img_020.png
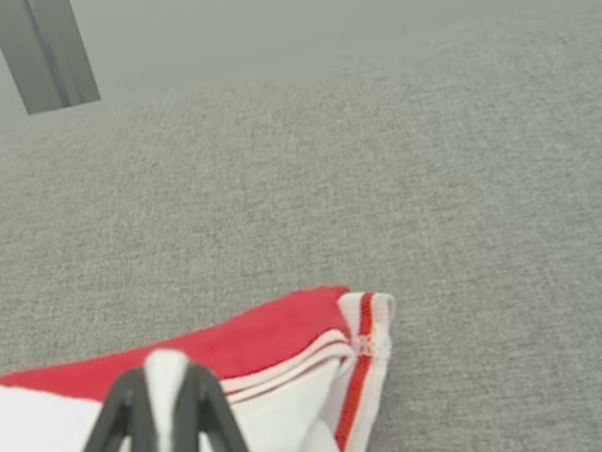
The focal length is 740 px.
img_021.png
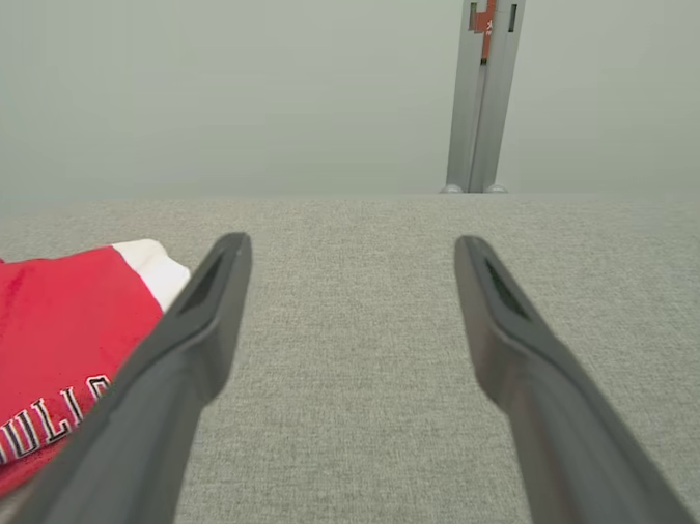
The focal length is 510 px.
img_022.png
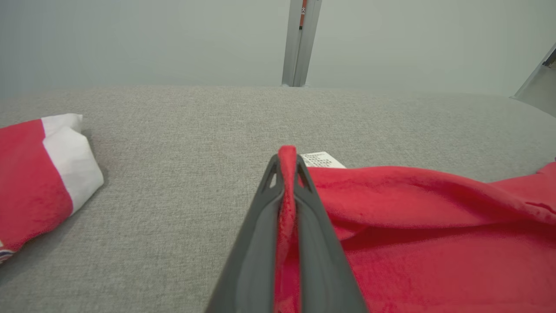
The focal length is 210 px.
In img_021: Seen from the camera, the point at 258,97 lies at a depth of 0.687 m.
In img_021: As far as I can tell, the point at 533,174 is 0.765 m from the camera.
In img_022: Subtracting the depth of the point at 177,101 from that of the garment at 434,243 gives -0.119 m.
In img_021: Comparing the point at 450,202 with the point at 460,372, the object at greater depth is the point at 450,202.
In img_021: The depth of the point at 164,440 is 0.068 m.
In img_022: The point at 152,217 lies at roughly 0.147 m from the camera.
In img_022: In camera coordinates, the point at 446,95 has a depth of 0.396 m.
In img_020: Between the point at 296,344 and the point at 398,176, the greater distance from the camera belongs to the point at 398,176.
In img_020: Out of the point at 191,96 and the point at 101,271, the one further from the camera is the point at 191,96.
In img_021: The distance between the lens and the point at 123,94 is 0.677 m.
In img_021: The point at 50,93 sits 0.671 m from the camera.
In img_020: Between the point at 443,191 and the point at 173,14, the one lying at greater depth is the point at 173,14.
